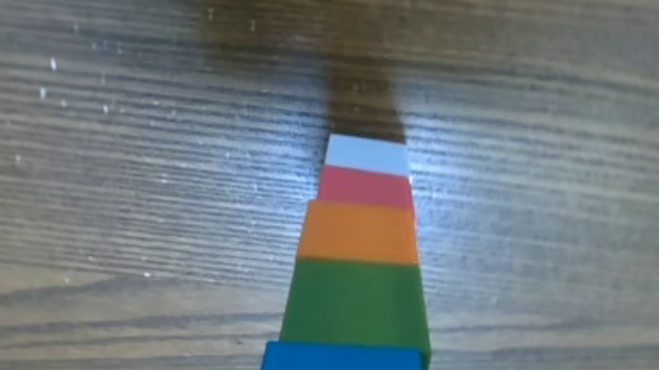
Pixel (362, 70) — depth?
176 millimetres
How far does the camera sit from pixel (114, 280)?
212 millimetres
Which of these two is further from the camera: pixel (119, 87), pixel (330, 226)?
pixel (119, 87)
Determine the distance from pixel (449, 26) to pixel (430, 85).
18 millimetres
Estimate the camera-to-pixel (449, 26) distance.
169 millimetres
